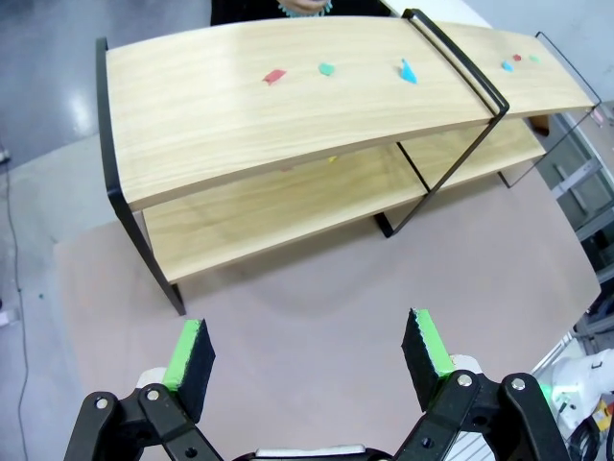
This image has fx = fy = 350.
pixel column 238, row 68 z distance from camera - 0.301 metres
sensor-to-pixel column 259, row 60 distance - 0.312 metres
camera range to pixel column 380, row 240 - 0.653 metres
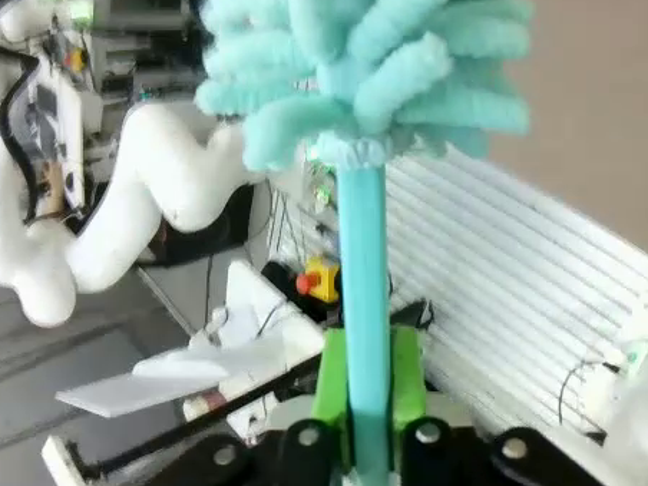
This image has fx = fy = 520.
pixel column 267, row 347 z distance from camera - 1.129 metres
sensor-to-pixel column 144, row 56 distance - 2.335 metres
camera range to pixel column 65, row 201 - 2.441 metres
